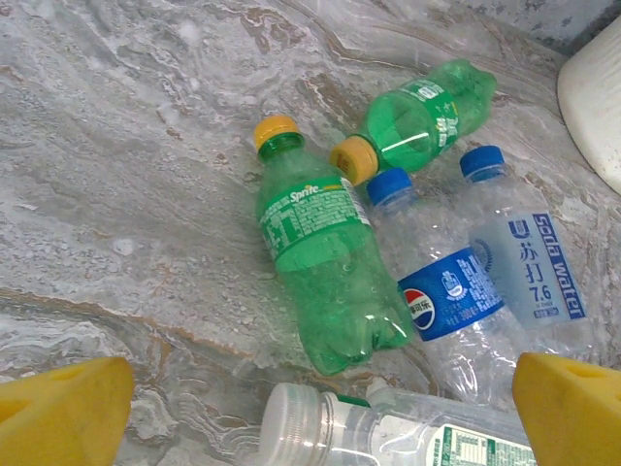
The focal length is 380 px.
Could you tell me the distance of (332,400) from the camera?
7.48 inches

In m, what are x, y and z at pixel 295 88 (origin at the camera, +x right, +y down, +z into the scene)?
(-0.016, -0.114, 0.301)

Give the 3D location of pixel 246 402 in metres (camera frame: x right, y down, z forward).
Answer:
(-0.038, 0.094, 0.212)

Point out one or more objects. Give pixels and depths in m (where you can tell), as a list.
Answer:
- green Sprite bottle (325, 267): 0.197 m
- Soda Water bottle (533, 265)
- clear white-capped bottle (369, 438)
- Pepsi bottle (445, 302): 0.225 m

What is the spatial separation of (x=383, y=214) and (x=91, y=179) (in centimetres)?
18.2

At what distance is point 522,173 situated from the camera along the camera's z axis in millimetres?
370

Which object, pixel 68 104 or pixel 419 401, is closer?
pixel 419 401

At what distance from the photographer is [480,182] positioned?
29.1 centimetres

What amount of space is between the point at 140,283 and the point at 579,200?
41.6 centimetres

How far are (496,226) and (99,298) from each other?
0.25 meters

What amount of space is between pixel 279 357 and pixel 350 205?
99 millimetres

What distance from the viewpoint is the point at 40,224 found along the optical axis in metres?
0.20

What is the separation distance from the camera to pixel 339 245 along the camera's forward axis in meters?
0.20

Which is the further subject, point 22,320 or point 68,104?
point 68,104

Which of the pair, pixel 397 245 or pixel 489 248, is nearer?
pixel 397 245

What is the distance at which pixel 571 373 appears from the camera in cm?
7.6

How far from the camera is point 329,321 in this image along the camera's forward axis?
190 millimetres

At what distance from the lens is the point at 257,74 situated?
292mm
